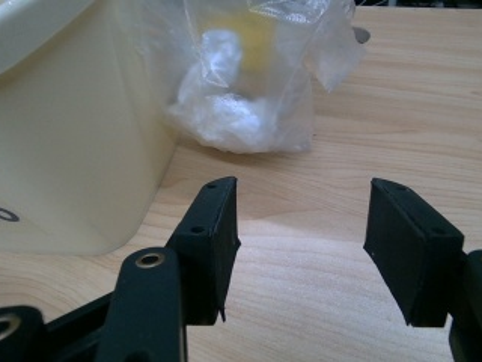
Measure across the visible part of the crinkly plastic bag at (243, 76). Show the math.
Real size ≈ 13.7 cm
Endpoints: (149, 76), (345, 76)
Size in pixels = 345 - 149 = 196 px
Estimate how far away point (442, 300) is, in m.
0.074
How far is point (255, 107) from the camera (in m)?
0.213
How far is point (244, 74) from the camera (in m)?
0.208
